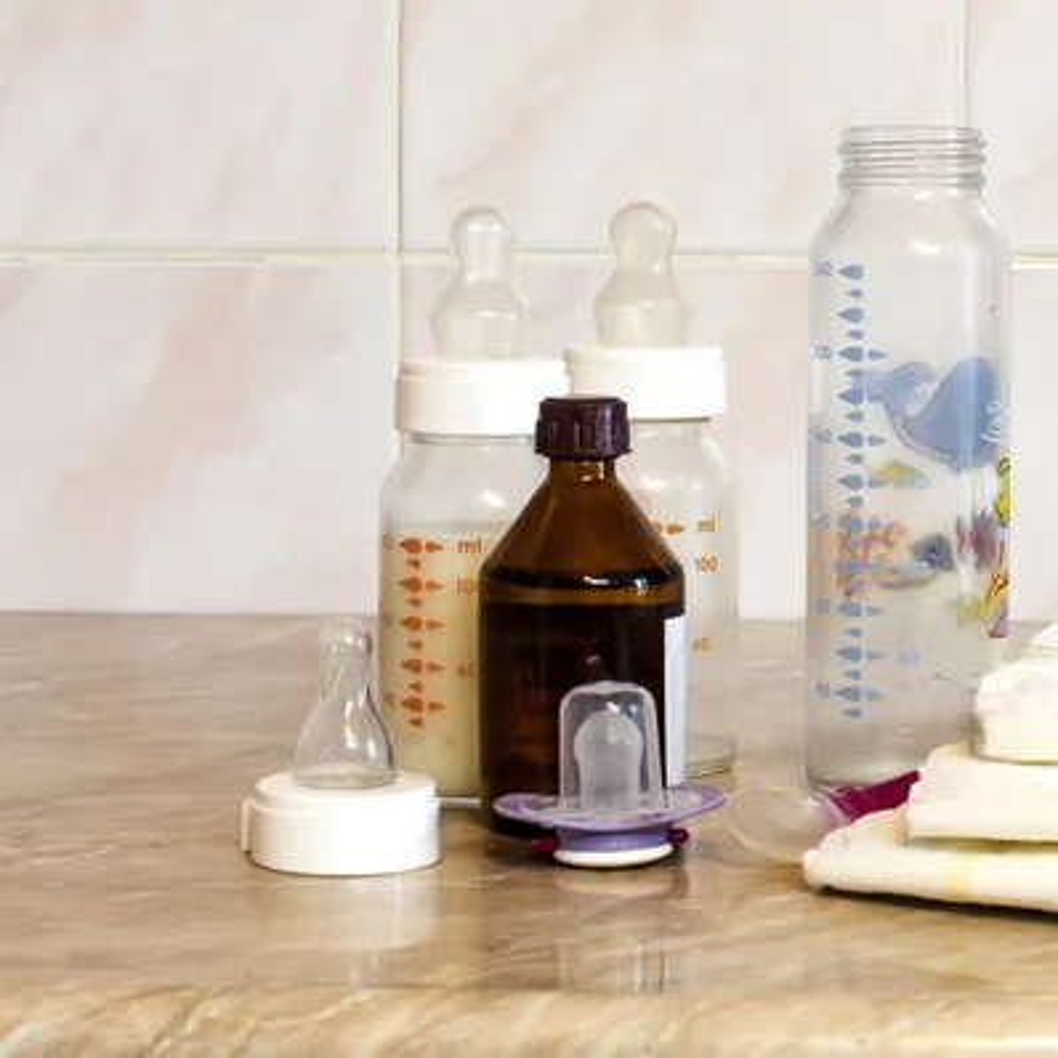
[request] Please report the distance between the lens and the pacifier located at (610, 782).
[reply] From the viewpoint of this photo, the pacifier located at (610, 782) is 80.1 centimetres away.
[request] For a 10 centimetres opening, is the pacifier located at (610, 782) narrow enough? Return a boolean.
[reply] true
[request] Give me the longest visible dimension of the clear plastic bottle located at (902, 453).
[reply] The physical length of the clear plastic bottle located at (902, 453) comes to roughly 15.1 centimetres.
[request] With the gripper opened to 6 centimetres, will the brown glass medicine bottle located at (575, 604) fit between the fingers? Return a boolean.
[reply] true
